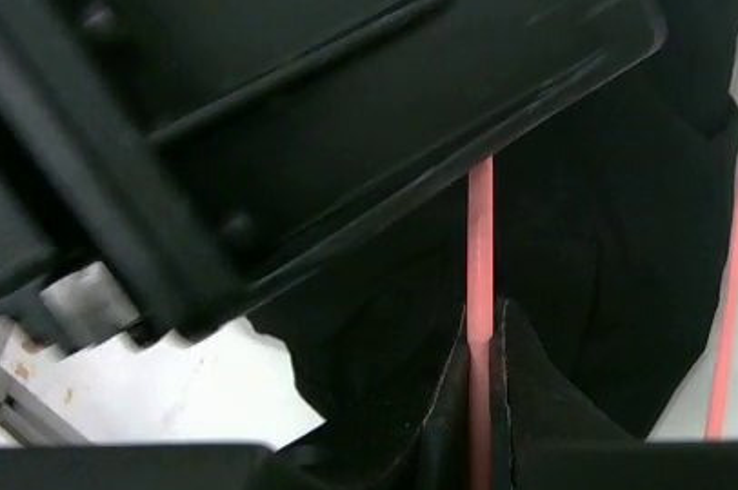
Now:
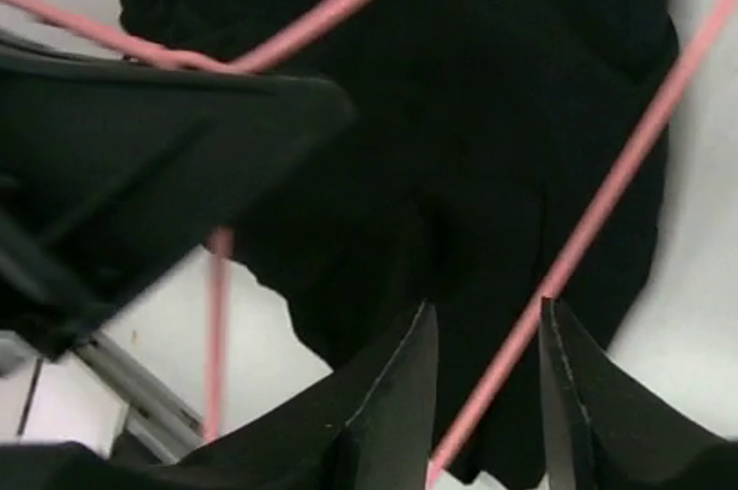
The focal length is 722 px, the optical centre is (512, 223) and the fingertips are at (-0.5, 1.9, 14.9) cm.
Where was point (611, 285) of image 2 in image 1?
[670, 346]
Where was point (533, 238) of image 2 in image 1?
[588, 293]
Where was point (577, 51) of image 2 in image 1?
[651, 107]
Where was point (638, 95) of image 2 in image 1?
[713, 156]
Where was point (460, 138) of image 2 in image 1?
[508, 189]
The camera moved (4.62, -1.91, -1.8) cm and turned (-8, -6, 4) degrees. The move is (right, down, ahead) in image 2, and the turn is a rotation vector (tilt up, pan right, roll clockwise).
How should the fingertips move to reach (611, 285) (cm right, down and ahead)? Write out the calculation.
Same point in image 1: (670, 346)
Lens distortion: small
Corrected for the turn = (670, 346) rotated by (8, 6, -4) degrees = (754, 232)
Shift in x = 754 - 611 = 143 px
Pixels from centre = 754 - 512 = 242 px
Depth = (focal length * move right - pixels from centre * move ahead) / shift = (722 * 4.62 - 242 * (-1.8)) / 143 = (3335.64 - (-435.6)) / 143 = 3771.24 / 143 = 26.4 cm
Right of the camera = (x - centre x) * depth / focal length = (611 - 512) * 26.4 / 722 = 3.6 cm
Down from the camera = (y - centre y) * depth / focal length = (285 - 223) * 26.4 / 722 = 2.3 cm
Offset = (right, down, depth) - fingertips = (3.6, 2.3, 26.4) - (-0.5, 1.9, 14.9) = (4.1, 0.4, 11.5) cm
Between the fingers? no
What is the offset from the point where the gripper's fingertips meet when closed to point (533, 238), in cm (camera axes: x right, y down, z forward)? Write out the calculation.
Same point in image 1: (588, 293)
Lens distortion: small
Corrected for the turn = (588, 293) rotated by (8, 6, -4) degrees = (667, 184)
Shift in x = 667 - 533 = 134 px
Pixels from centre = 667 - 512 = 155 px
Depth = (focal length * move right - pixels from centre * move ahead) / shift = (722 * 4.62 - 155 * (-1.8)) / 134 = (3335.64 - (-279)) / 134 = 3614.64 / 134 = 27.0 cm
Right of the camera = (x - centre x) * depth / focal length = (533 - 512) * 27.0 / 722 = 0.8 cm
Down from the camera = (y - centre y) * depth / focal length = (238 - 223) * 27.0 / 722 = 0.6 cm
Offset = (right, down, depth) - fingertips = (0.8, 0.6, 27.0) - (-0.5, 1.9, 14.9) = (1.3, -1.3, 12.1) cm
Between the fingers? no
